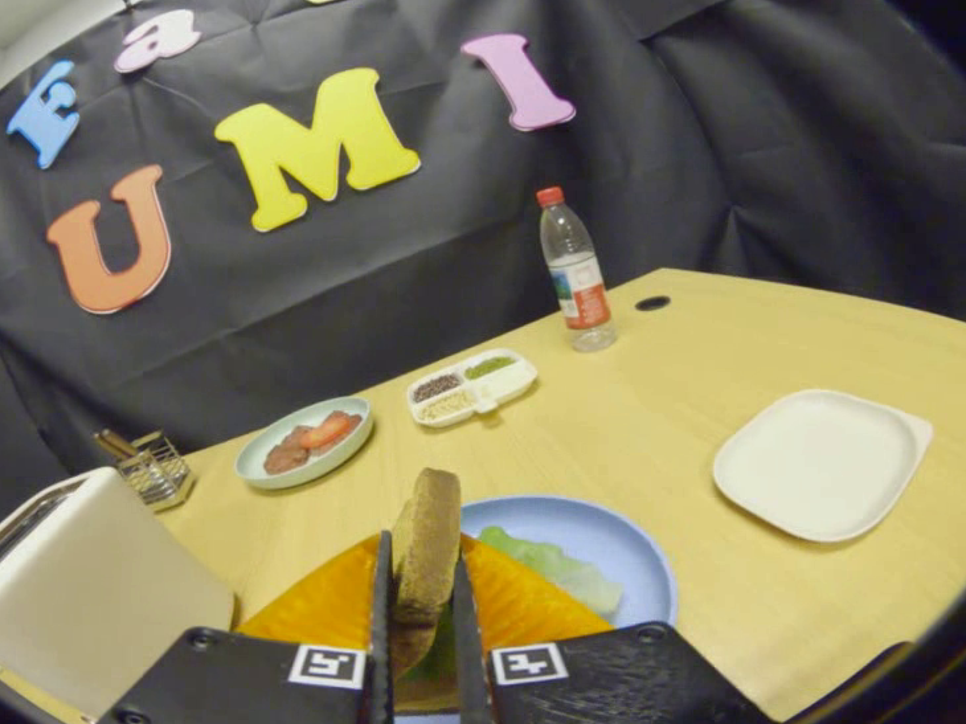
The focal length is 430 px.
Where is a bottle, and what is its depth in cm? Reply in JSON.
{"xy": [568, 248], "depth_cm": 49.8}
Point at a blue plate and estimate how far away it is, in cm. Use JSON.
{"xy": [597, 535], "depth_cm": 21.6}
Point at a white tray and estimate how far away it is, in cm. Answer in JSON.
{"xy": [491, 389], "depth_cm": 51.8}
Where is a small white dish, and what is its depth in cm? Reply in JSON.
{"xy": [250, 462], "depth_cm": 53.2}
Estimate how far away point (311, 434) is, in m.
0.55
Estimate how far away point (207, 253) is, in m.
0.75
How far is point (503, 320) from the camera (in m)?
0.87
